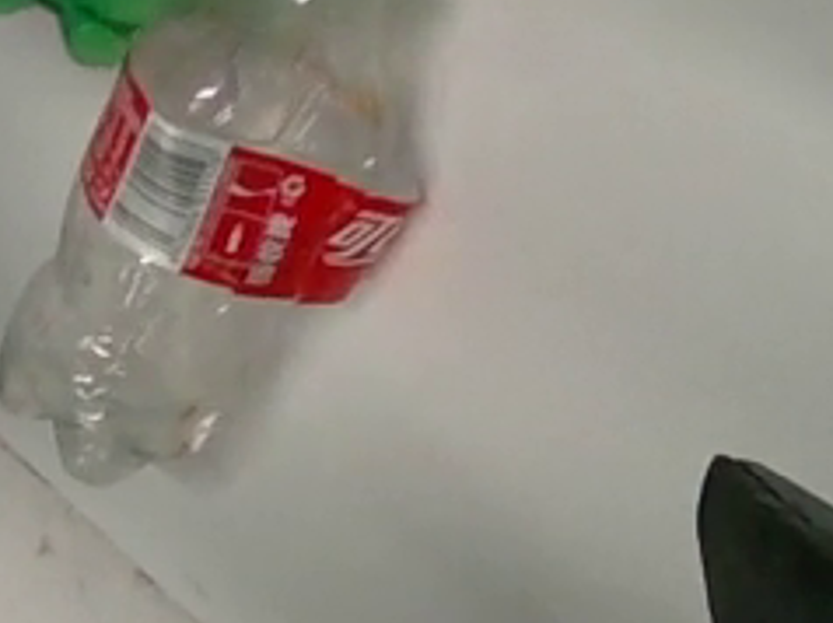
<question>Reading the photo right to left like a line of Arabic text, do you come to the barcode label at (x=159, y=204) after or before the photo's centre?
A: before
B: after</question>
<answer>B</answer>
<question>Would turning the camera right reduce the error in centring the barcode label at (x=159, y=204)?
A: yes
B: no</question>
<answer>B</answer>
